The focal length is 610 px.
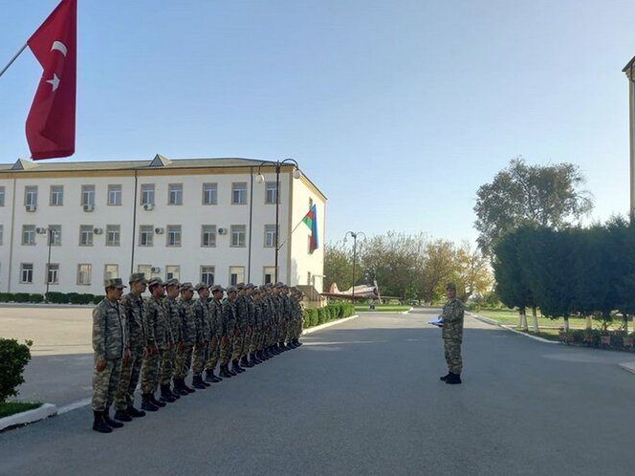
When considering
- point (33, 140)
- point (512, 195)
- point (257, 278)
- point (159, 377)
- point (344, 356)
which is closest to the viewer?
point (33, 140)

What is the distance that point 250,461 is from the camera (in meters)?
6.11

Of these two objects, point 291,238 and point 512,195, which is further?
point 512,195

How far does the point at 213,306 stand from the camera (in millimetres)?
11415

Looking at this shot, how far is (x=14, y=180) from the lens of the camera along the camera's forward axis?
170ft

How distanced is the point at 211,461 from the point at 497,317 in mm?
43627

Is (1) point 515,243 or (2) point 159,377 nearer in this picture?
(2) point 159,377

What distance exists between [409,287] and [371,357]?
6413 cm

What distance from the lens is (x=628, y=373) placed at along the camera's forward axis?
1420 centimetres

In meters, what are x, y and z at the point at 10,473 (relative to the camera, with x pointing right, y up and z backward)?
(-2.83, -2.17, -5.56)

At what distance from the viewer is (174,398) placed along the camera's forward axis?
369 inches

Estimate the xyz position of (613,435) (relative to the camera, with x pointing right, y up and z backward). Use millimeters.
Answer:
(3647, -2436, -7670)

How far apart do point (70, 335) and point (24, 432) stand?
14.3 m

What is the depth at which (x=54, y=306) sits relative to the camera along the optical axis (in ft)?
147

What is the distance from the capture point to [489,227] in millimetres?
57610

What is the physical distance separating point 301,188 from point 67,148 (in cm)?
4144

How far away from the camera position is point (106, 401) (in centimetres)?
730

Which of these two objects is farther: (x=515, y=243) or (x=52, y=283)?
(x=52, y=283)

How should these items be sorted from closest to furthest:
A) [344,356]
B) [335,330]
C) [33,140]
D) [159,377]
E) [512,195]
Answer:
[33,140]
[159,377]
[344,356]
[335,330]
[512,195]

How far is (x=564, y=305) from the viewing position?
79.2 feet

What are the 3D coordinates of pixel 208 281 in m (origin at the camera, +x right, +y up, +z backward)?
(-8.51, -3.41, -47.76)

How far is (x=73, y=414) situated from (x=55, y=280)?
45.8 meters

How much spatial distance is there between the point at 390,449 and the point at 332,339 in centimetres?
1501
